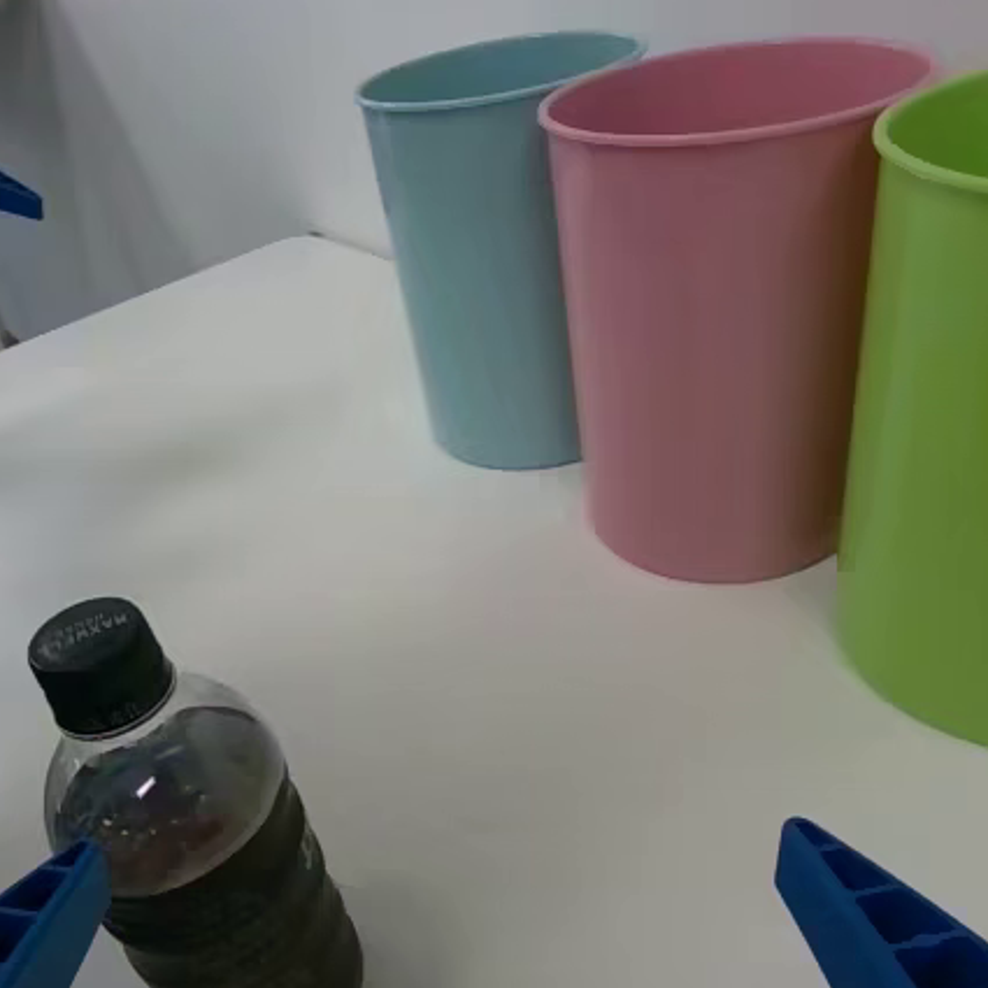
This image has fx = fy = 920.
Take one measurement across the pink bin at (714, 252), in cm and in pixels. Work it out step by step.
Real size ~ 26.6 cm
Edge pixels: (730, 44), (797, 568)
Size in pixels = sqrt((797 - 730)**2 + (568 - 44)**2) = 528 px
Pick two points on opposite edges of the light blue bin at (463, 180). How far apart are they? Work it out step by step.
Real size ~ 25.6 cm
Edge pixels: (441, 442), (505, 41)
Size in pixels = sqrt((505 - 441)**2 + (442 - 41)**2) = 406 px
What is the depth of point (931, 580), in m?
0.34
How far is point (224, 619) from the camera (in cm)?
51.3
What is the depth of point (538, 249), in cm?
48.5
